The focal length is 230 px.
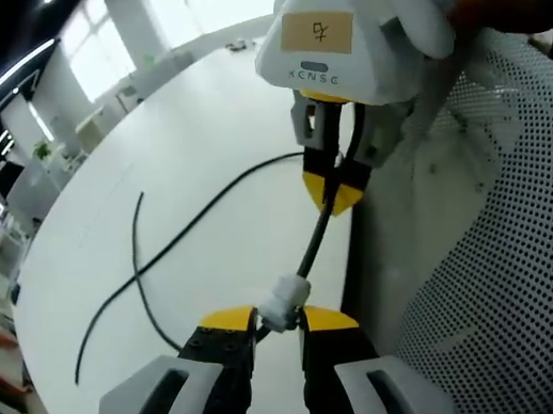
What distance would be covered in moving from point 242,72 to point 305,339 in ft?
3.115

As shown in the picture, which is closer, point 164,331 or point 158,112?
point 164,331

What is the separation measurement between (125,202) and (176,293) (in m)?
0.299

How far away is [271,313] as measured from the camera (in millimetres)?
110

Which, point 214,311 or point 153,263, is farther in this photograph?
point 153,263

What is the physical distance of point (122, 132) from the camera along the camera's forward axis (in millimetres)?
817

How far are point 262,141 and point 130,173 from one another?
0.373 meters

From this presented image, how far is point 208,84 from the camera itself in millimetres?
814

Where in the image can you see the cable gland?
[284,296]

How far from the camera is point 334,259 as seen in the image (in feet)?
0.765

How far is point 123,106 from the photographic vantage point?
254.6 cm

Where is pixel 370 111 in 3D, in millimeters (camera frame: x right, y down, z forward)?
(57, -58, 119)

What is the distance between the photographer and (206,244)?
0.958ft

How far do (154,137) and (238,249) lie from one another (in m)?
0.547

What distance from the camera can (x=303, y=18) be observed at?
0.061 m

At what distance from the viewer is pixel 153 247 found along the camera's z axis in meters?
0.316

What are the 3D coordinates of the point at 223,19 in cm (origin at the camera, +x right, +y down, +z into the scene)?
(-59.6, -211.0, 184.0)

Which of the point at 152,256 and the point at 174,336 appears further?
the point at 152,256
